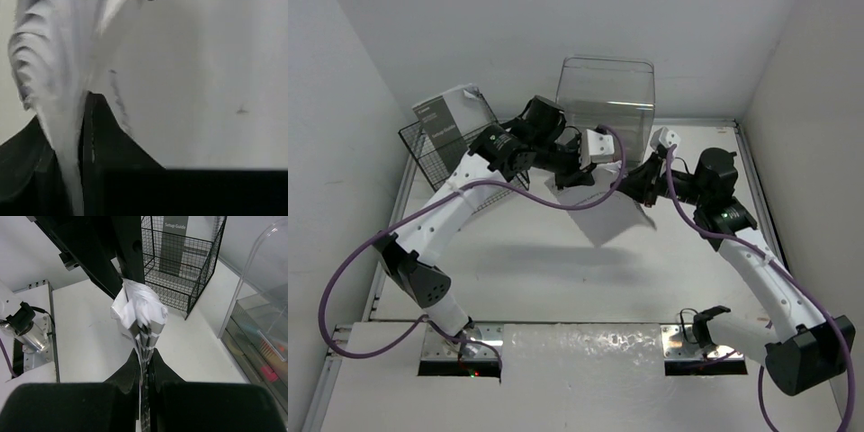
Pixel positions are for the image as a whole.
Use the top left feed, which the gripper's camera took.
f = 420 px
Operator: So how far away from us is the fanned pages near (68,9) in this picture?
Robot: 108 mm.
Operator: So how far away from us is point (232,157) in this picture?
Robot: 452 mm.
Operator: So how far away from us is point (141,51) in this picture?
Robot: 449 mm.
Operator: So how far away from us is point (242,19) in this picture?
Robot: 445 mm.
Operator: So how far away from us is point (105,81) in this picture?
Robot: 450 mm.
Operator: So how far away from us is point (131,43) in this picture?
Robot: 449 mm.
